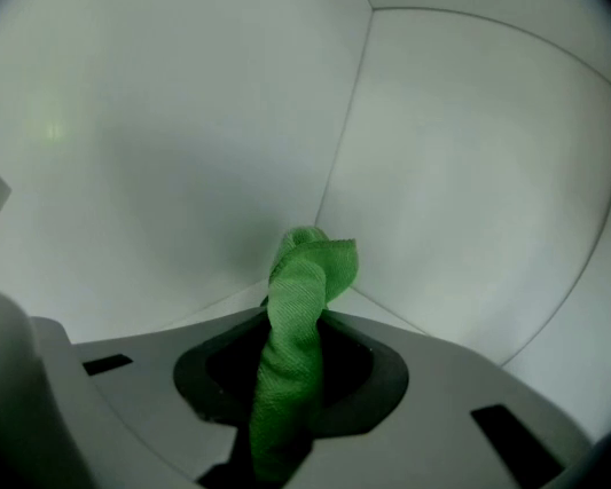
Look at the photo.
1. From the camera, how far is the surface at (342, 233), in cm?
17.3 cm
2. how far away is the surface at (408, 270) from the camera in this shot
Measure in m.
0.148 m
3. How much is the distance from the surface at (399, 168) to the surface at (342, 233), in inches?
3.2 in
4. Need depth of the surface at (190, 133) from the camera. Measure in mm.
59 mm
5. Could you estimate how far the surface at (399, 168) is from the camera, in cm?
12.6 cm
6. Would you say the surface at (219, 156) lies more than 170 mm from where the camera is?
no
